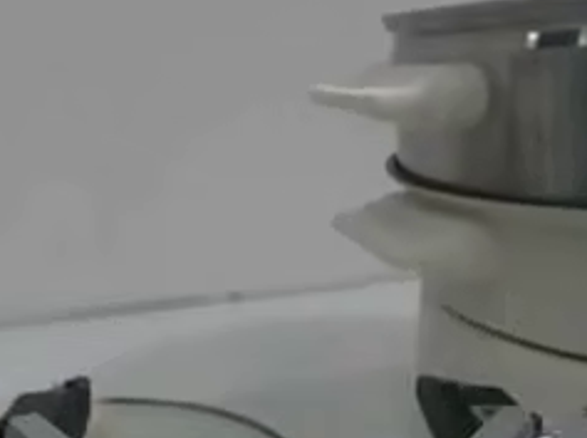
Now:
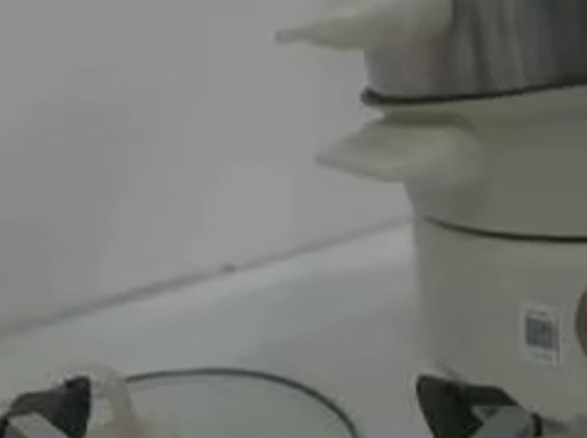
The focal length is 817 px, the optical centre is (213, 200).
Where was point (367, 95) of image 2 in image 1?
[393, 163]
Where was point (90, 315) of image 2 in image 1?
[83, 324]
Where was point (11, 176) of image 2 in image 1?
[25, 174]
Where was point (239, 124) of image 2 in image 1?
[260, 157]
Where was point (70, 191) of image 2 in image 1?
[82, 198]
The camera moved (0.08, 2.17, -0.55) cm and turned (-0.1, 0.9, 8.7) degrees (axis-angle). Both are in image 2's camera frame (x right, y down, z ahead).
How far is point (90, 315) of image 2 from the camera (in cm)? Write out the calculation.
Same point in image 1: (83, 324)
Lens distortion: small
Without the rotation = (83, 324) rotated by (0.1, -0.9, -8.7) degrees = (90, 342)
Shift in y = 342 - 315 = 27 px
Pixels from centre = 342 - 200 = 142 px
Depth = (focal length * move down - pixels from centre * move ahead) / shift = (817 * 2.17 - 142 * (-0.55)) / 27 = (1772.89 - (-78.1)) / 27 = 1850.99 / 27 = 68.6 cm
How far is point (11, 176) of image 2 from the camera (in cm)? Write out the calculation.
Same point in image 1: (25, 174)
Lens distortion: small
Without the rotation = (25, 174) rotated by (0.1, -0.9, -8.7) degrees = (10, 202)
Shift in y = 202 - 176 = 26 px
Pixels from centre = 202 - 200 = 2 px
Depth = (focal length * move down - pixels from centre * move ahead) / shift = (817 * 2.17 - 2 * (-0.55)) / 26 = (1772.89 - (-1.1)) / 26 = 1773.99 / 26 = 68.2 cm
